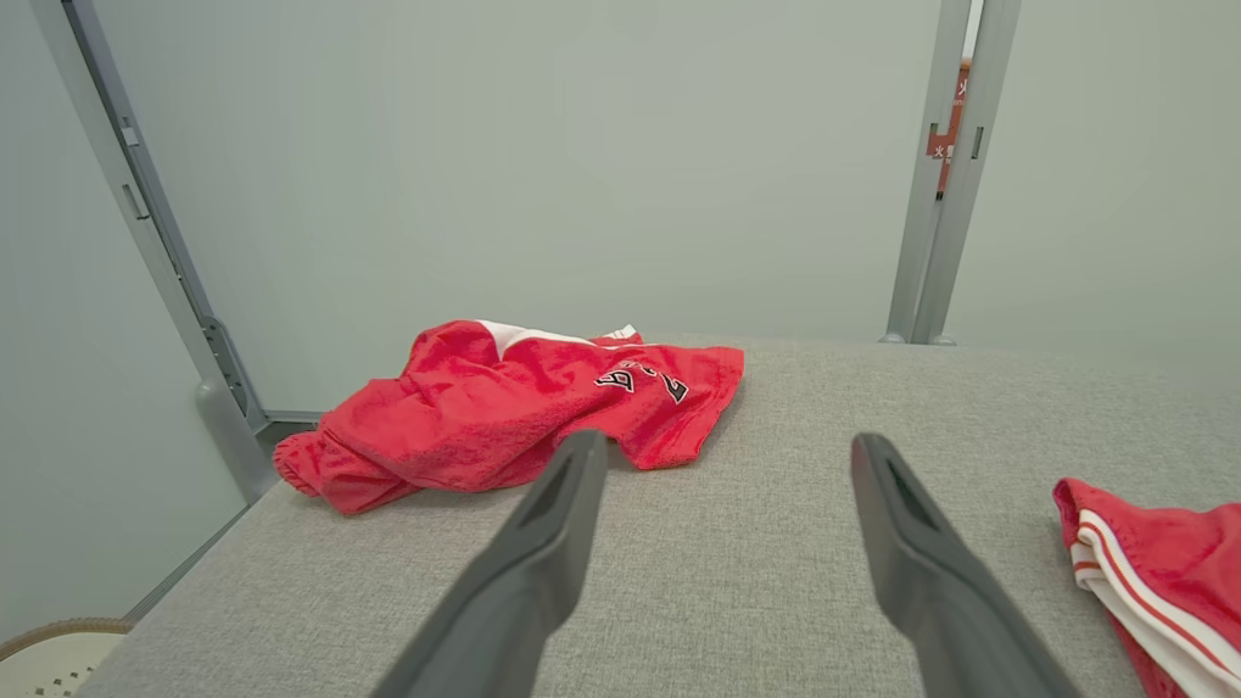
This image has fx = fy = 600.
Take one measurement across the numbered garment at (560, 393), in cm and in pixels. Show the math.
Actual span ≈ 24.2 cm
Edges: (316, 430), (741, 367)
Apparent span = √((741 − 316)² + (430 − 367)²) = 430 px
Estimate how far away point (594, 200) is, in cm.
73.4
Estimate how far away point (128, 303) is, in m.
0.563
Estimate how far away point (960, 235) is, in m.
0.731
